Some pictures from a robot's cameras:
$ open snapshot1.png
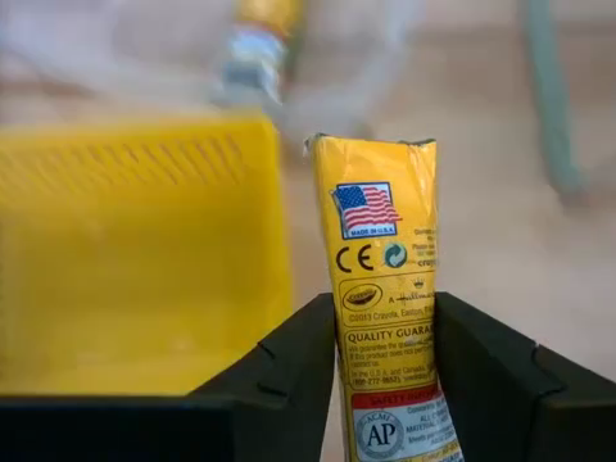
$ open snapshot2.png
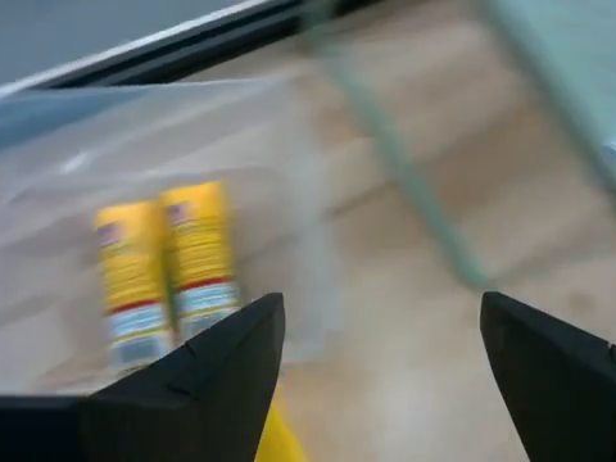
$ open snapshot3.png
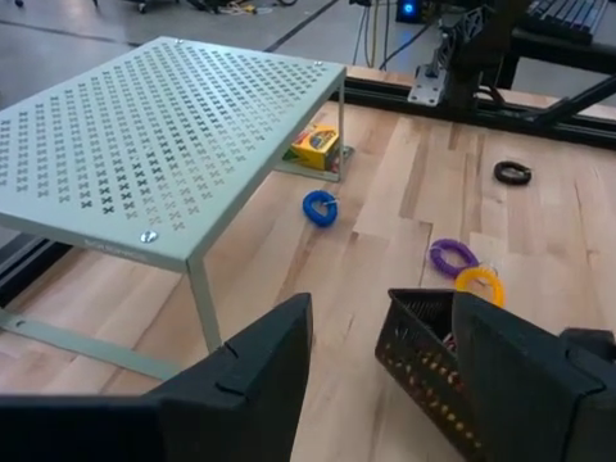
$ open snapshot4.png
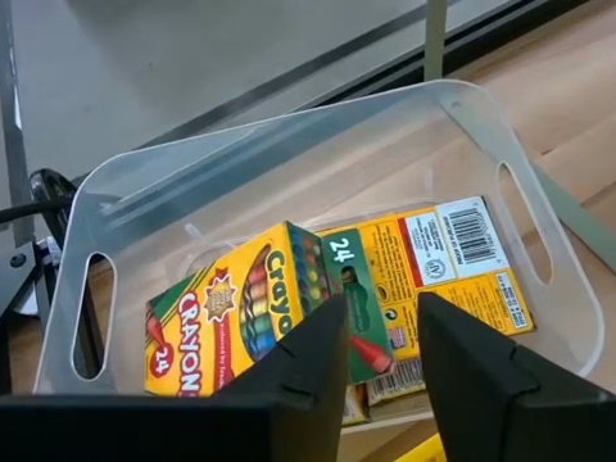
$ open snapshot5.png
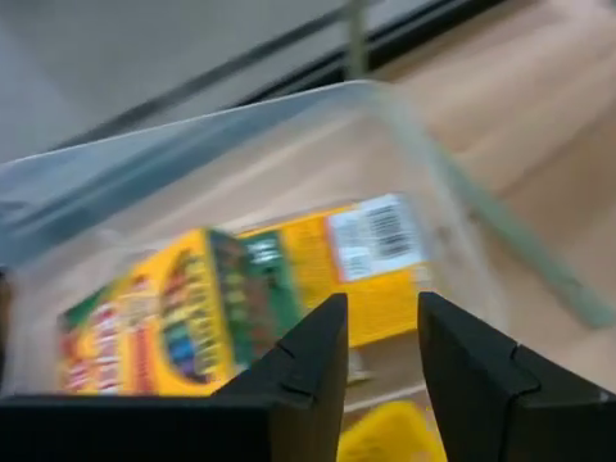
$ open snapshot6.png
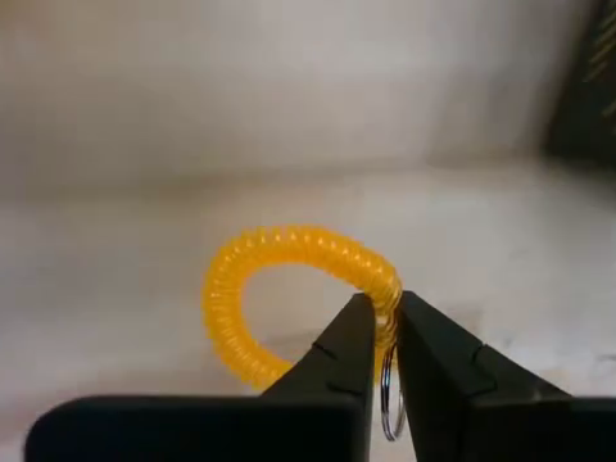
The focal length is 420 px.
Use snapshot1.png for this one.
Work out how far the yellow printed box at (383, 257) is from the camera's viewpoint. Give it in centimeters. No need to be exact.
10 centimeters
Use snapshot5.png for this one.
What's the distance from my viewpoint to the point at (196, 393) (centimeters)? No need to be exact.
16 centimeters
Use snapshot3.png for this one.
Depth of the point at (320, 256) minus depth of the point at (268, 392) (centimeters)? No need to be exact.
38 centimeters
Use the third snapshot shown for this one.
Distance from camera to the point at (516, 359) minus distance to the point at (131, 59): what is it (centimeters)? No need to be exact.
-38 centimeters
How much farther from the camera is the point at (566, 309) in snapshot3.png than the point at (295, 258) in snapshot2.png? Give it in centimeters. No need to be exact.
11 centimeters
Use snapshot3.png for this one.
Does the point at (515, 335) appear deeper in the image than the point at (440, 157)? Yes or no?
No
